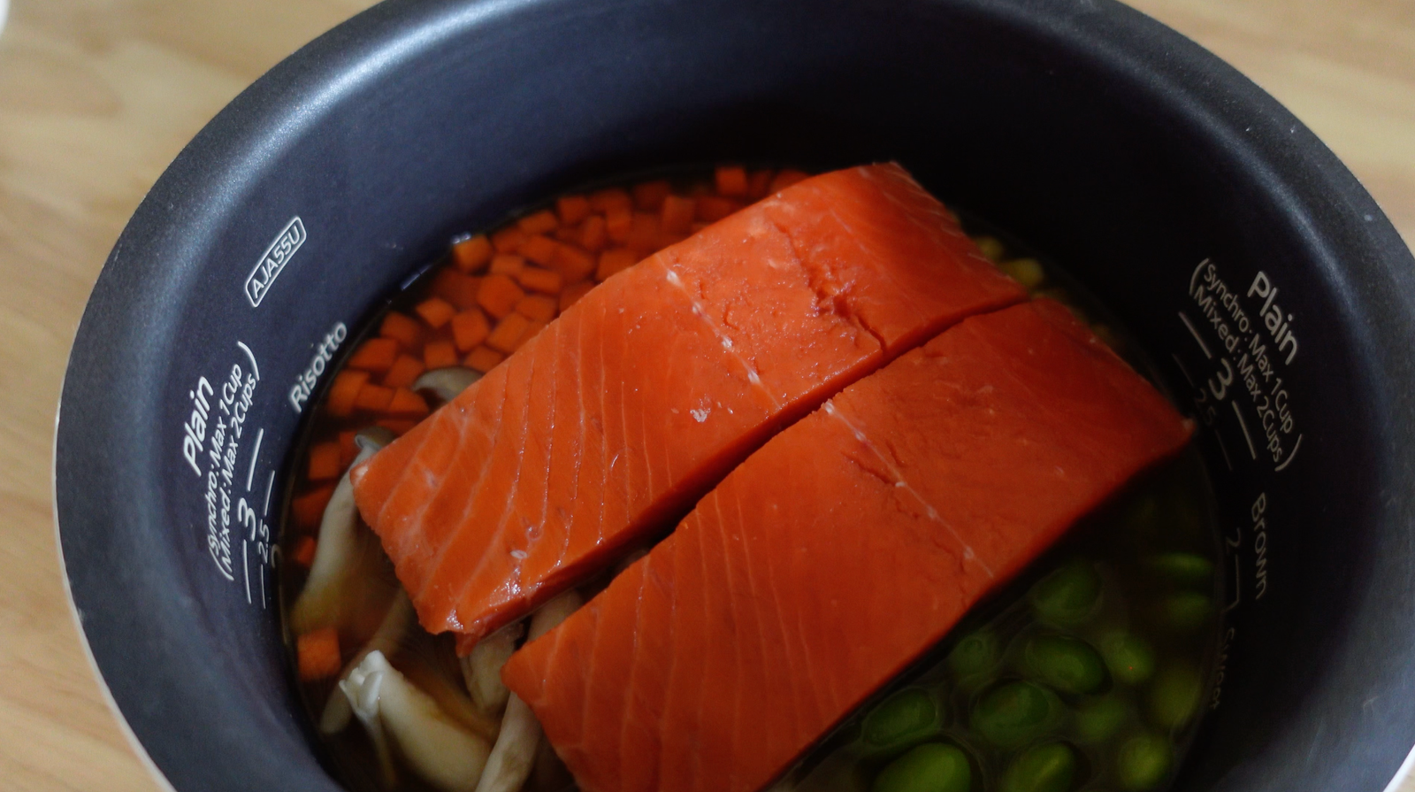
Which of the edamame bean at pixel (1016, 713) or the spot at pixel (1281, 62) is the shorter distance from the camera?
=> Going with the edamame bean at pixel (1016, 713).
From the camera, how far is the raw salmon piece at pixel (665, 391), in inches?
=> 8.3 in.
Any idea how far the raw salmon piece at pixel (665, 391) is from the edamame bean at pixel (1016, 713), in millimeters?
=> It's about 79 mm.
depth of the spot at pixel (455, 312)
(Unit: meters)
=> Depth: 0.254 m.
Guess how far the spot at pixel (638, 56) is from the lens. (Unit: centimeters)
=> It's 23.6 cm away.
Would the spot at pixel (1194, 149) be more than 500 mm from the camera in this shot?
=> No
